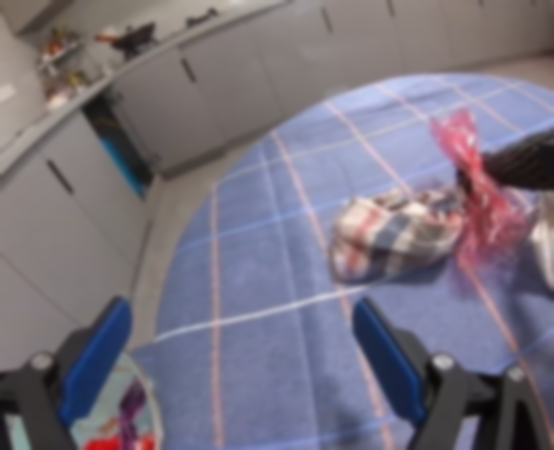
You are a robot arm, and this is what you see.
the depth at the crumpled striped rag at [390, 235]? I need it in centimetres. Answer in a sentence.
It's about 18.8 cm away.
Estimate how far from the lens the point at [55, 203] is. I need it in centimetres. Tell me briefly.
77.4 cm.
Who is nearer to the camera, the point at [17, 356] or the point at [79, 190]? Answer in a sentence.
The nearer one is the point at [17, 356].
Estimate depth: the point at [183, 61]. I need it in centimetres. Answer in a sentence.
The point at [183, 61] sits about 138.5 cm away.
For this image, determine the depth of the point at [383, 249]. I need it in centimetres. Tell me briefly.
19.1 cm.
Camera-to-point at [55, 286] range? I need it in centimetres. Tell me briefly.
68.0 cm, roughly.
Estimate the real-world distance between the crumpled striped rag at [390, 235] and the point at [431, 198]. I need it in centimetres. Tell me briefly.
Roughly 4.4 cm.
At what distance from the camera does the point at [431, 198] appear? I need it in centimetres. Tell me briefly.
19.3 cm.
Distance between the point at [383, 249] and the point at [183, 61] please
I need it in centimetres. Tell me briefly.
About 160.1 cm, straight-line.
